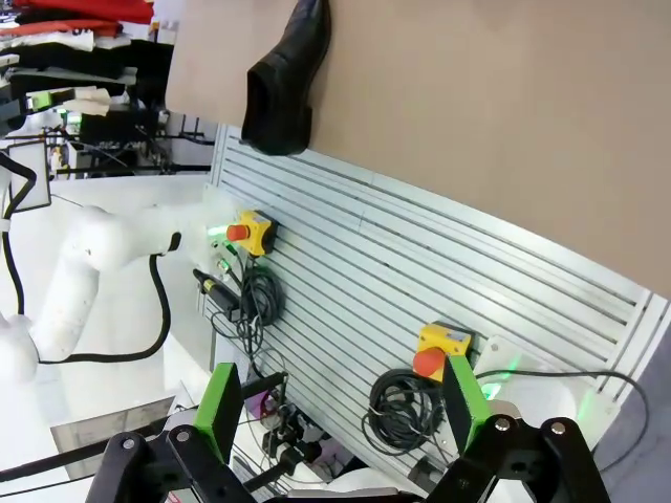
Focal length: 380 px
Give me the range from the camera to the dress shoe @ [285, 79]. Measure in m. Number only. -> 0.477
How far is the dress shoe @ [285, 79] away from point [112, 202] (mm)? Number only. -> 783
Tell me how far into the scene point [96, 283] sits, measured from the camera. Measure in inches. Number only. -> 27.5
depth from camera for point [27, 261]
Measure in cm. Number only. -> 83.1
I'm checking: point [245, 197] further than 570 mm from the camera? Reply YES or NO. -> YES
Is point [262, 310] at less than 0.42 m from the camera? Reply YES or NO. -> NO
